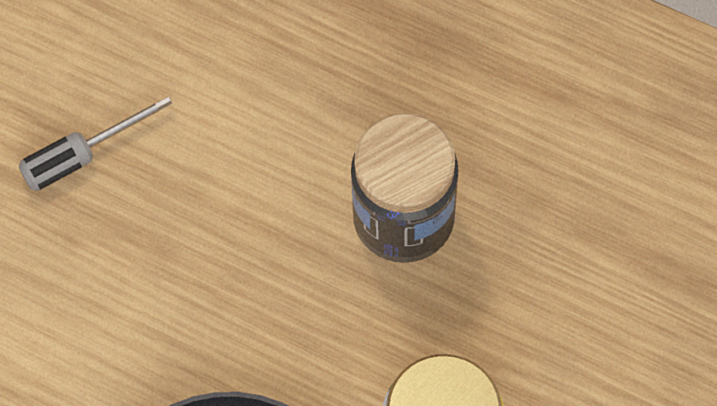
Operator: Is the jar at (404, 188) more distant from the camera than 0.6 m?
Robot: yes
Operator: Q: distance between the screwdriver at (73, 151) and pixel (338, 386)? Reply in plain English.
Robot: Around 0.22 m.
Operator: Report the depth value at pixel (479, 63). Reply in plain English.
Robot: 1.35 m.
